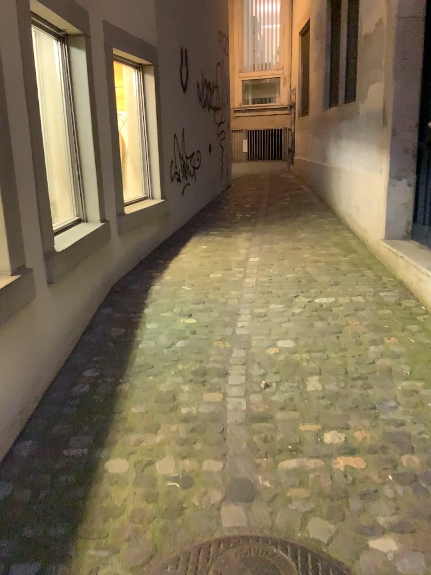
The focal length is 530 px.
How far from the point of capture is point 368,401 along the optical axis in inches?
90.9

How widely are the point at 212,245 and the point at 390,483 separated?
320 cm

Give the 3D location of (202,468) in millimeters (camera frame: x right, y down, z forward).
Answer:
(-49, 672, 1969)

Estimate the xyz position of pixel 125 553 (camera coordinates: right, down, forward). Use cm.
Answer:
(-27, 81, 162)

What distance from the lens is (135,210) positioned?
14.4 feet

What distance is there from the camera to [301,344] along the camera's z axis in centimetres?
285

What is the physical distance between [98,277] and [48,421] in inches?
53.2

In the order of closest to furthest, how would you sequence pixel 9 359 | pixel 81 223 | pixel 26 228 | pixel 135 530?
pixel 135 530, pixel 9 359, pixel 26 228, pixel 81 223

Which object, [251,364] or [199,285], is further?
[199,285]

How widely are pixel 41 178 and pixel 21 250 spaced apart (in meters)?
0.37

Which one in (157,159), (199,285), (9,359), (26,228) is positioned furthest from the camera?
(157,159)

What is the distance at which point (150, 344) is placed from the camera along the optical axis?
2.91 metres

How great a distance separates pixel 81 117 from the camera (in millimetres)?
3426

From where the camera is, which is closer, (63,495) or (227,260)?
(63,495)

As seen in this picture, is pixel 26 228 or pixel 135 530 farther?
pixel 26 228

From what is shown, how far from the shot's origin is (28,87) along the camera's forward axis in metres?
2.29

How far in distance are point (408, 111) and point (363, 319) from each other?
180 centimetres

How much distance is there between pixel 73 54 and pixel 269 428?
2.62 metres

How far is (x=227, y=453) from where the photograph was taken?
80.6 inches

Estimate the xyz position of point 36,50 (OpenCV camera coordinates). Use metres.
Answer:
(-1.01, -1.34, 2.92)

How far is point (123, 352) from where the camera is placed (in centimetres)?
284

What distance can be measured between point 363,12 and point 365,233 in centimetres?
180

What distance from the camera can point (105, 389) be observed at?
2.49 meters
